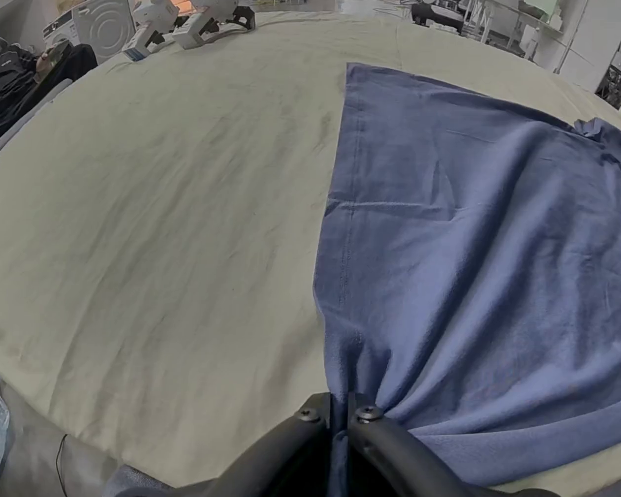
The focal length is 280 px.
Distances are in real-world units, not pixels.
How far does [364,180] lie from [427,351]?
0.449 feet

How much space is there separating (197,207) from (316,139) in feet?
0.398

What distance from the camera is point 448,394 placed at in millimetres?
124

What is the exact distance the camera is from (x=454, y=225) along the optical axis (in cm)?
18.6

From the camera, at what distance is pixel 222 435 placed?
0.119 m

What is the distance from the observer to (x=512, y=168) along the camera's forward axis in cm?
22.3

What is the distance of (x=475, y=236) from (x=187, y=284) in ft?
0.649

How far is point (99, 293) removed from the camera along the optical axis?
0.539 ft

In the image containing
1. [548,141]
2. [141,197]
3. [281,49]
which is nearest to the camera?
[141,197]

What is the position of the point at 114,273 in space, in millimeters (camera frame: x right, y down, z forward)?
(-144, 15, 173)

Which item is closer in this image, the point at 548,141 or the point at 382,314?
the point at 382,314

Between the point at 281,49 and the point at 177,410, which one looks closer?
the point at 177,410

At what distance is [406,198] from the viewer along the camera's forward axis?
20.4 cm

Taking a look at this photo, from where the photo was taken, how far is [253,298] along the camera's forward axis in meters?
0.162

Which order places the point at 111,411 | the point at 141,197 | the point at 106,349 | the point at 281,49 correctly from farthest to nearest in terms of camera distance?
1. the point at 281,49
2. the point at 141,197
3. the point at 106,349
4. the point at 111,411

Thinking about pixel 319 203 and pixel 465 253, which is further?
pixel 319 203

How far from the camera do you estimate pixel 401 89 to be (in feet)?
1.052

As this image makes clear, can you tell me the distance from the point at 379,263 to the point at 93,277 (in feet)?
0.688

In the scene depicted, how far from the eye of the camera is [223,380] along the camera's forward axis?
0.136 meters

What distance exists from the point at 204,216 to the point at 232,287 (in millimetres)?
65

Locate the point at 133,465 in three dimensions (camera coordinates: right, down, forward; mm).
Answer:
(-106, 118, 105)

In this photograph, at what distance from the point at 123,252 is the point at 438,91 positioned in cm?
41.0

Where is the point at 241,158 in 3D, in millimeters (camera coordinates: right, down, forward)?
(-61, -79, 233)
